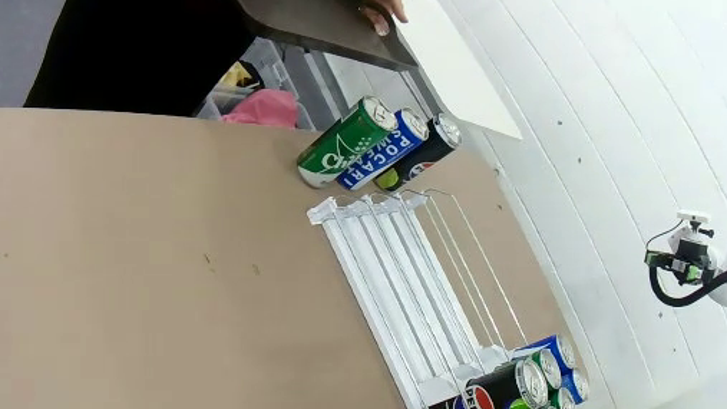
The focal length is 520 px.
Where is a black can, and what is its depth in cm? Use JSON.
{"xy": [443, 141], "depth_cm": 68.9}
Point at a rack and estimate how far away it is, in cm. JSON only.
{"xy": [430, 317], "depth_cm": 69.7}
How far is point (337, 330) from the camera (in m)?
0.565
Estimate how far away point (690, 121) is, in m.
1.539
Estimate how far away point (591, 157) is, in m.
1.806
